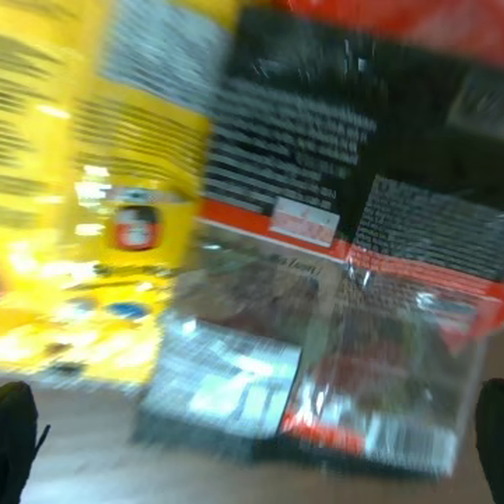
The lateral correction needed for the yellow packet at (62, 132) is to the left.
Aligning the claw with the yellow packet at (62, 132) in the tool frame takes 5.6 cm left and 4.7 cm up.
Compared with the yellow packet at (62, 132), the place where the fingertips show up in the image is lower.
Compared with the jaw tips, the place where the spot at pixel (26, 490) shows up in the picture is lower.
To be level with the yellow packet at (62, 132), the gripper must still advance 6.5 cm.
